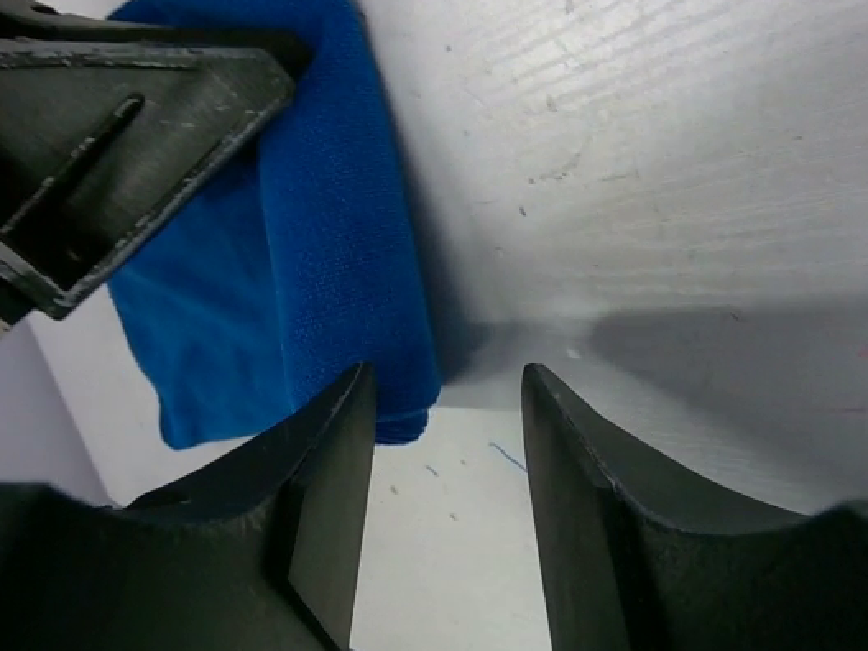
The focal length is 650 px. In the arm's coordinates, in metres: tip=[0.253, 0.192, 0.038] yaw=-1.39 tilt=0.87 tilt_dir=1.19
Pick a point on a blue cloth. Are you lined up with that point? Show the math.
Blue cloth: pixel (281, 281)
Where the gripper would land if lowered vertically: (530, 334)
Gap right in the image ≈ -0.054 m
Gap up in the image ≈ 0.010 m
Image right, in the arm's axes = (cos(yaw), sin(yaw)) = (cos(-1.39), sin(-1.39)) = (0.180, -0.984)
Image up, in the arm's axes = (-sin(yaw), cos(yaw)) = (0.984, 0.180)
Move = gap right × image right + gap up × image up = -0.054 × (0.180, -0.984) + 0.010 × (0.984, 0.180) = (0.000, 0.055) m
Target = tip + move = (0.253, 0.192) + (0.000, 0.055) = (0.253, 0.247) m
Distance to move = √(0.000² + 0.055²) = 0.055 m
Lined up (within 0.02 m)? 0.055 ≥ 0.02, so no
